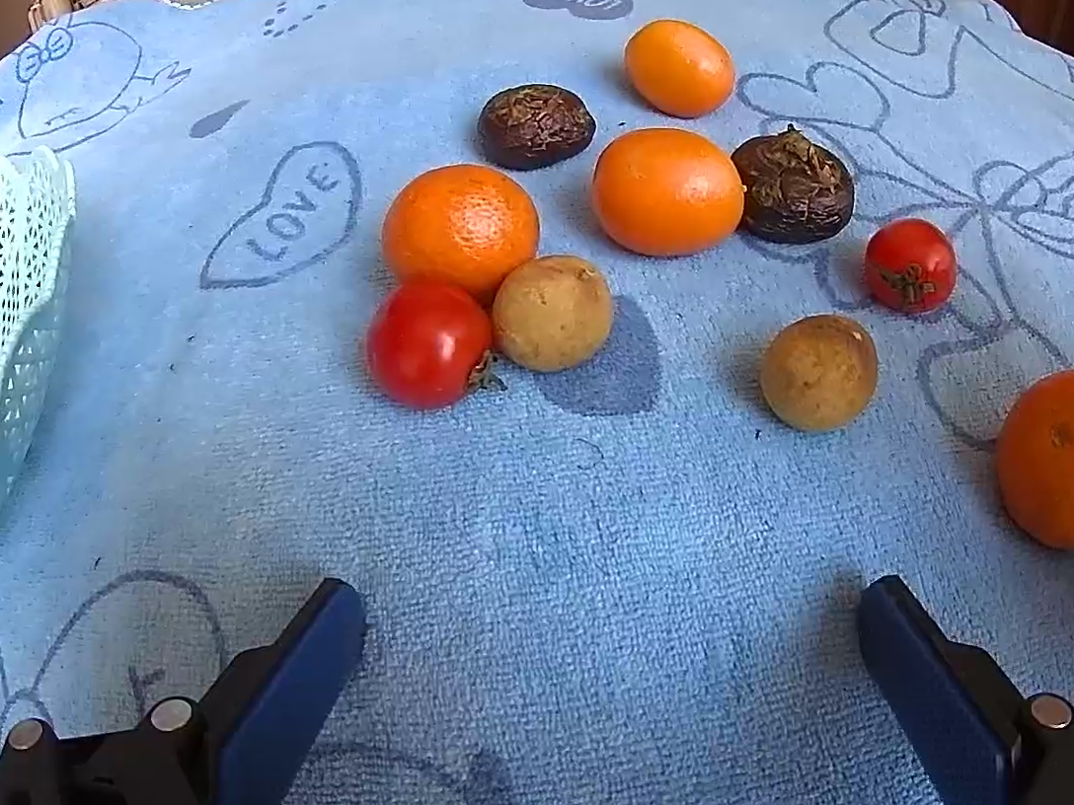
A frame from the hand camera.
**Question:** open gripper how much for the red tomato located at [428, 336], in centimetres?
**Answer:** 2.8

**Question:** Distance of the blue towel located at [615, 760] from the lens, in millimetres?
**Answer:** 94

